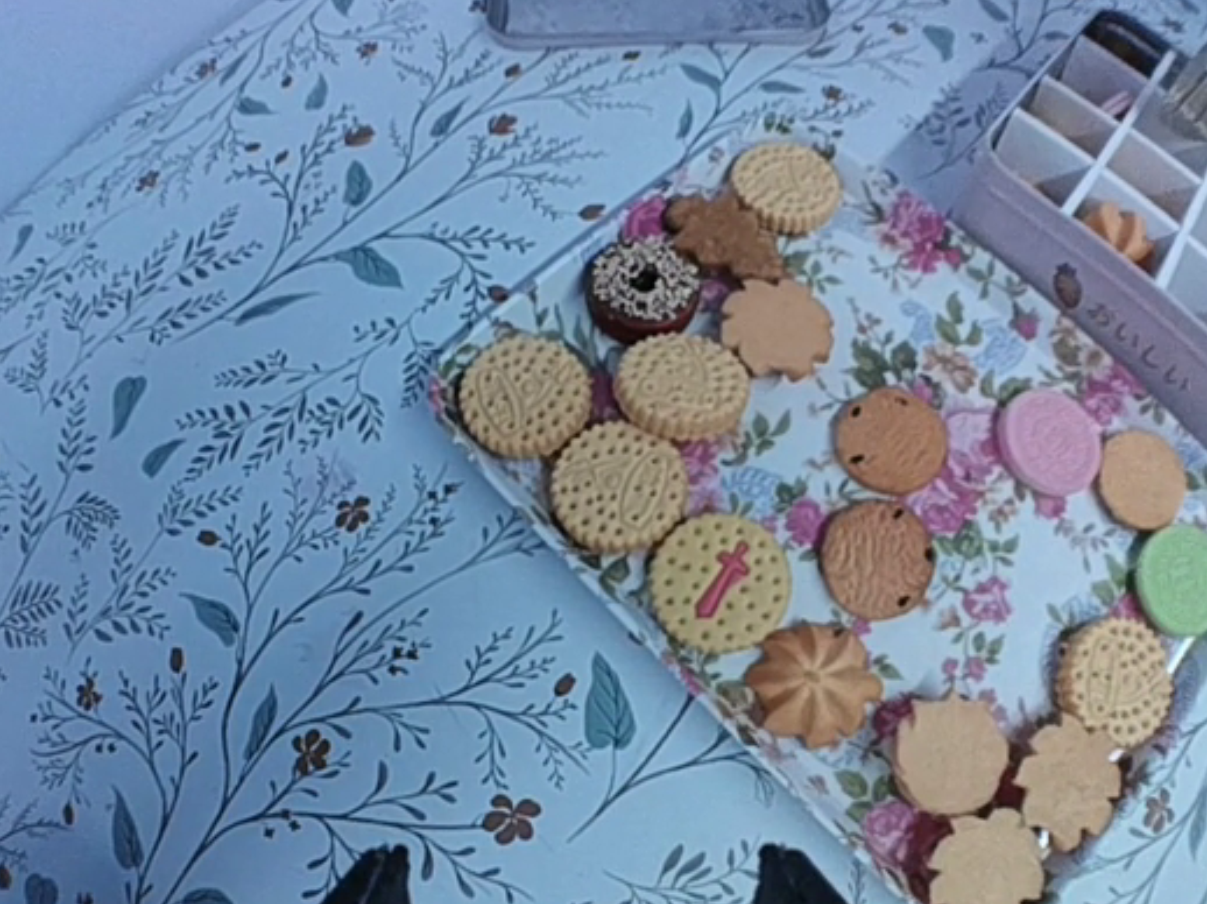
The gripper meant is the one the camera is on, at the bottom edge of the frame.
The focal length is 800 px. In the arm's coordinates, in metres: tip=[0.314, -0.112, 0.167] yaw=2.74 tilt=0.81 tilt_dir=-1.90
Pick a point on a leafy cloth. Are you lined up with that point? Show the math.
Leafy cloth: at (192, 520)
Spot straight below the gripper: (621, 818)
Gap right in the image: about -0.173 m
Gap up in the image: about 0.107 m
Image right, in the arm's axes = (cos(yaw), sin(yaw)) = (cos(2.74), sin(2.74)) = (-0.920, 0.391)
Image up, in the arm's axes = (-sin(yaw), cos(yaw)) = (-0.391, -0.920)
Move = gap right * image right + gap up * image up = -0.173 * (-0.920, 0.391) + 0.107 * (-0.391, -0.920) = (0.117, -0.166) m
Goal = tip + move = (0.314, -0.112) + (0.117, -0.166) = (0.431, -0.278) m
Distance to move = sqrt(0.117^2 + (-0.166)^2) = 0.203 m
Lined up (within 0.02 m)? 0.203 >= 0.02, so no
